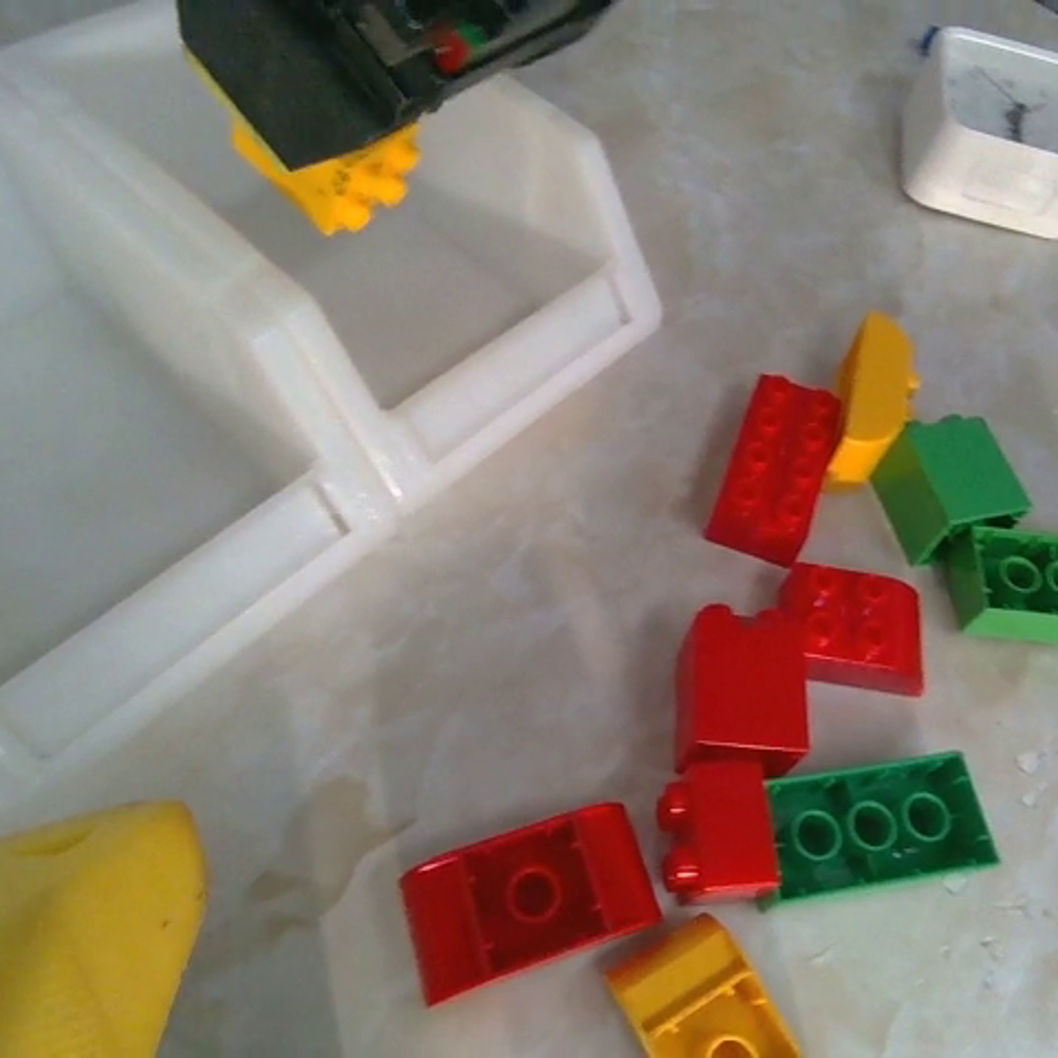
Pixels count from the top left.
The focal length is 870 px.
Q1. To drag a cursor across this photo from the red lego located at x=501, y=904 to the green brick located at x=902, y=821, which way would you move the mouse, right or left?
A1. right

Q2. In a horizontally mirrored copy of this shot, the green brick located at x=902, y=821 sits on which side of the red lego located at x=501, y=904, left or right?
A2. left

